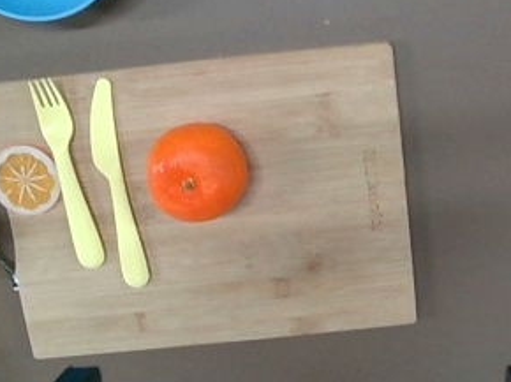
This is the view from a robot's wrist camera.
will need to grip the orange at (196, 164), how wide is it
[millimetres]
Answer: approximately 72 millimetres
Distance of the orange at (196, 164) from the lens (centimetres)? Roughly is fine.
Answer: approximately 49 centimetres
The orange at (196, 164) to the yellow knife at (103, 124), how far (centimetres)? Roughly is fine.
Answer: approximately 10 centimetres
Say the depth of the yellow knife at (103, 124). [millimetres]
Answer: approximately 542 millimetres
